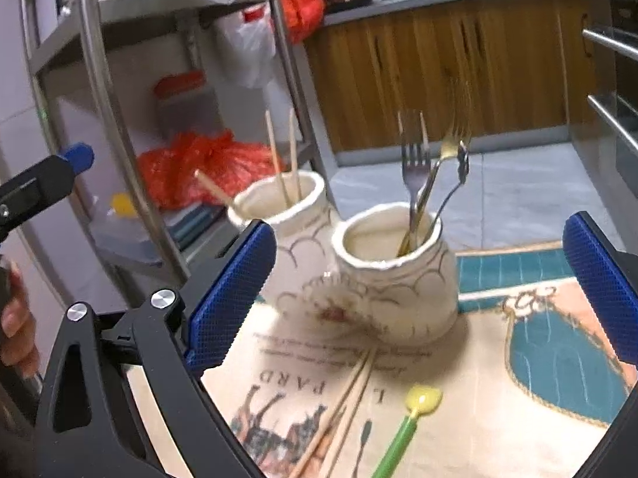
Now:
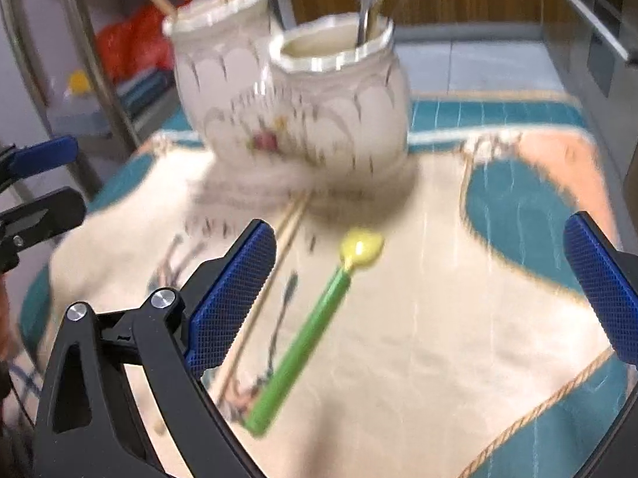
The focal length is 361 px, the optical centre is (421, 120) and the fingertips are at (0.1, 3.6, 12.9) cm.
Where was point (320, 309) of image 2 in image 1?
[393, 450]
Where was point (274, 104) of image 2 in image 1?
[341, 288]
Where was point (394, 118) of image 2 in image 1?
[446, 293]
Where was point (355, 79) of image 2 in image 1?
[413, 271]
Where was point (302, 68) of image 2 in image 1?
[366, 264]
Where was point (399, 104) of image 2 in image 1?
[449, 280]
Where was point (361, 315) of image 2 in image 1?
[427, 451]
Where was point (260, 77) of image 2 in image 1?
[327, 267]
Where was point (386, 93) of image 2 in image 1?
[439, 276]
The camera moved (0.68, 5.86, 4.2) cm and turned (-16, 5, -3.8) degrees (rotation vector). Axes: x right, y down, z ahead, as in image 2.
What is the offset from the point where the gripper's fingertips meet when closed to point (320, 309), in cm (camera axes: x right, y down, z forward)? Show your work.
Match in image 1: (393, 450)
Lens distortion: large, but it mostly cancels out here
With the camera's turn undone = (393, 450) rotated by (16, -5, 3.8) degrees = (353, 299)
Shift in x = 353 - 320 = 33 px
Pixels from centre = 353 - 421 = -68 px
Depth = (focal length * move right - pixels from centre * move ahead) / shift = (361 * 0.68 - (-68) * 4.2) / 33 = (245.48 - (-285.6)) / 33 = 531.08 / 33 = 16.1 cm
Right of the camera ≈ -5.2 cm
Down from the camera ≈ 9.7 cm
Offset = (right, down, depth) - fingertips = (-5.2, 9.7, 16.1) - (0.1, 3.6, 12.9) = (-5.3, 6.1, 3.2) cm
Between the fingers? no
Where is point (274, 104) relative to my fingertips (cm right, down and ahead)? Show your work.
Match in image 1: (341, 288)
Lens distortion: too large to triangulate
Depth by eye ≈ 21.3 cm
Right of the camera ≈ -9.2 cm
Down from the camera ≈ -1.0 cm
Offset = (right, down, depth) - fingertips = (-9.2, -1.0, 21.3) - (0.1, 3.6, 12.9) = (-9.3, -4.6, 8.4) cm
Between the fingers? no
